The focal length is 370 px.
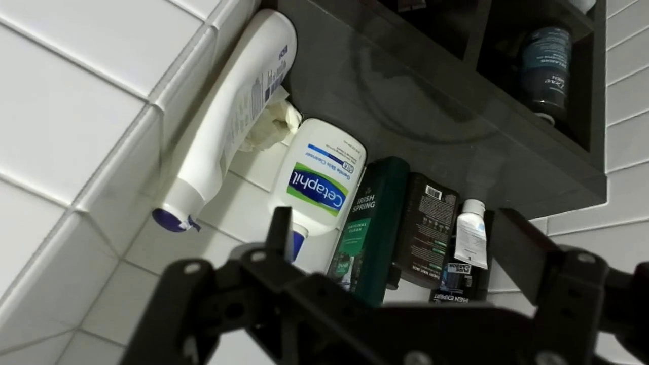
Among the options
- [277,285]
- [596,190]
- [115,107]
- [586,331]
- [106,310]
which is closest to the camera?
[586,331]

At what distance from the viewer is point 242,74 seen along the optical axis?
0.312m

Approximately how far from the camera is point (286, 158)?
0.454 m

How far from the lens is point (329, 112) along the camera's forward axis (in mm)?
454

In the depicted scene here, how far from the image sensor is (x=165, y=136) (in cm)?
26.7

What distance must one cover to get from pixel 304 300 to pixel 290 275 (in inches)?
0.67

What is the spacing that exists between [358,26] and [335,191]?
0.187 meters

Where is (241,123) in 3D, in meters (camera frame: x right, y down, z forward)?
(-0.081, -0.057, 0.359)

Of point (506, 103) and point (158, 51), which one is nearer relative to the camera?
point (158, 51)

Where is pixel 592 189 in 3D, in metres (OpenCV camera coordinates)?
(0.310, 0.008, 0.431)

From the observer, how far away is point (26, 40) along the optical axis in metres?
0.201

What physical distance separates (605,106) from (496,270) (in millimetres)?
268

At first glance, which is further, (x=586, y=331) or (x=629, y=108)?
(x=629, y=108)

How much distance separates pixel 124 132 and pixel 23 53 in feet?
0.209

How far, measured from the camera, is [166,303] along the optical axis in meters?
0.093

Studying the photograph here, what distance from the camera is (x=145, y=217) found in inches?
15.17

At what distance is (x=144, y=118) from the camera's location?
218 mm
